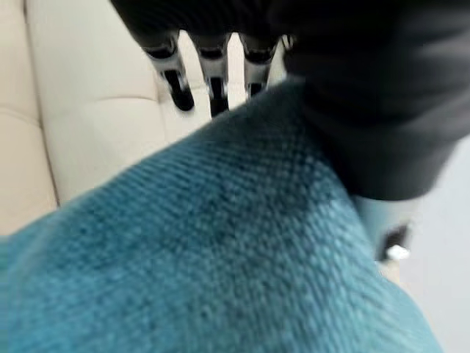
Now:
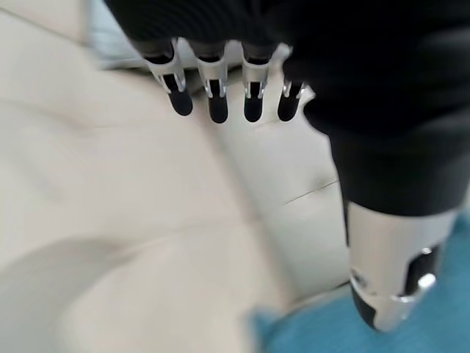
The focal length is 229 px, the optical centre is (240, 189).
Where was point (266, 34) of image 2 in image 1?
on the gripper
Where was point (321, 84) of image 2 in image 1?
on the gripper
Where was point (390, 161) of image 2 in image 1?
on the gripper
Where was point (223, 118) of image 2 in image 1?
moved
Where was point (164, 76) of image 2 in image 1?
on the gripper
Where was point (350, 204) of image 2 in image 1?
on the gripper
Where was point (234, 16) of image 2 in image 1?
on the gripper
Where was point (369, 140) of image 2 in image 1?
on the gripper
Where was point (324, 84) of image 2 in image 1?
on the gripper
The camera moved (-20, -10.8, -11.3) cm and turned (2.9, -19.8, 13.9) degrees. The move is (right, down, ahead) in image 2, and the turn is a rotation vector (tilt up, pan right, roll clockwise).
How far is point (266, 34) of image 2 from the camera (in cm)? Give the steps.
Same point in image 1: it moves with the camera, so can't triangulate
Estimated depth ≈ 5.9 cm
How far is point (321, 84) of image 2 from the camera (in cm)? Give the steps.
Same point in image 1: it moves with the camera, so can't triangulate
Estimated depth ≈ 5.7 cm
